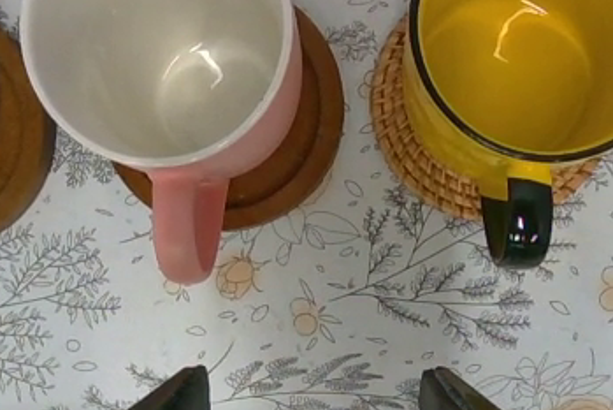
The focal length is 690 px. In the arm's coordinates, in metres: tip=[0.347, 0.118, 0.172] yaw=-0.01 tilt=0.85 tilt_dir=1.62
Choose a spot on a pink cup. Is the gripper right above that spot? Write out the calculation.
Pink cup: at (160, 34)
Going straight down, the gripper lands at: (341, 329)
Gap right in the picture: about -0.070 m
Gap up in the picture: about 0.121 m
Picture right, in the arm's axes = (cos(yaw), sin(yaw)) = (cos(-0.01), sin(-0.01)) = (1.000, -0.010)
Picture up, in the arm's axes = (-sin(yaw), cos(yaw)) = (0.010, 1.000)
Move = gap right * picture right + gap up * picture up = -0.070 * (1.000, -0.010) + 0.121 * (0.010, 1.000) = (-0.069, 0.122) m
Goal = tip + move = (0.347, 0.118) + (-0.069, 0.122) = (0.278, 0.240) m
Length of the move = sqrt((-0.069)^2 + 0.122^2) = 0.140 m
Lined up (within 0.02 m)? 0.140 >= 0.02, so no
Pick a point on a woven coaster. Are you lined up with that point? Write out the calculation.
Woven coaster: at (438, 183)
Going straight down, the gripper lands at: (341, 329)
Gap right in the picture: about 0.043 m
Gap up in the picture: about 0.064 m
Picture right, in the arm's axes = (cos(yaw), sin(yaw)) = (cos(-0.01), sin(-0.01)) = (1.000, -0.010)
Picture up, in the arm's axes = (-sin(yaw), cos(yaw)) = (0.010, 1.000)
Move = gap right * picture right + gap up * picture up = 0.043 * (1.000, -0.010) + 0.064 * (0.010, 1.000) = (0.044, 0.064) m
Goal = tip + move = (0.347, 0.118) + (0.044, 0.064) = (0.391, 0.182) m
Length of the move = sqrt(0.044^2 + 0.064^2) = 0.078 m
Lined up (within 0.02 m)? 0.078 >= 0.02, so no
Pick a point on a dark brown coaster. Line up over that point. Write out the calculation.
Dark brown coaster: at (0, 190)
Going straight down, the gripper lands at: (341, 329)
Gap right in the picture: about -0.153 m
Gap up in the picture: about 0.063 m
Picture right, in the arm's axes = (cos(yaw), sin(yaw)) = (cos(-0.01), sin(-0.01)) = (1.000, -0.010)
Picture up, in the arm's axes = (-sin(yaw), cos(yaw)) = (0.010, 1.000)
Move = gap right * picture right + gap up * picture up = -0.153 * (1.000, -0.010) + 0.063 * (0.010, 1.000) = (-0.152, 0.065) m
Goal = tip + move = (0.347, 0.118) + (-0.152, 0.065) = (0.195, 0.183) m
Length of the move = sqrt((-0.152)^2 + 0.065^2) = 0.165 m
Lined up already (within 0.02 m)? 0.165 >= 0.02, so no
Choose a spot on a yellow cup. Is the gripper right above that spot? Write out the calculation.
Yellow cup: at (550, 14)
Going straight down, the gripper lands at: (341, 329)
Gap right in the picture: about 0.089 m
Gap up in the picture: about 0.133 m
Picture right, in the arm's axes = (cos(yaw), sin(yaw)) = (cos(-0.01), sin(-0.01)) = (1.000, -0.010)
Picture up, in the arm's axes = (-sin(yaw), cos(yaw)) = (0.010, 1.000)
Move = gap right * picture right + gap up * picture up = 0.089 * (1.000, -0.010) + 0.133 * (0.010, 1.000) = (0.090, 0.132) m
Goal = tip + move = (0.347, 0.118) + (0.090, 0.132) = (0.437, 0.250) m
Length of the move = sqrt(0.090^2 + 0.132^2) = 0.160 m
Lined up (within 0.02 m)? 0.160 >= 0.02, so no
